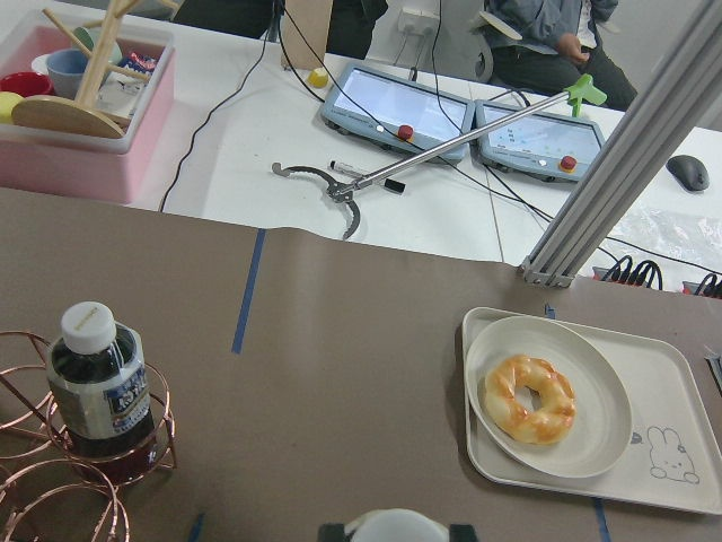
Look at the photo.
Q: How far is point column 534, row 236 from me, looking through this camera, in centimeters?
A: 95.7 cm, roughly.
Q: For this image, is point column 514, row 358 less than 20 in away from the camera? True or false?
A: False
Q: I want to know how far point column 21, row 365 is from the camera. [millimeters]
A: I'd estimate 524 mm.
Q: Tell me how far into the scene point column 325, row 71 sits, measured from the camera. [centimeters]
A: Its depth is about 114.4 cm.
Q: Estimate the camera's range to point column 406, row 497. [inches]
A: Maybe 20.2 in.
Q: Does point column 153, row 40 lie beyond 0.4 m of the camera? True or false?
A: True
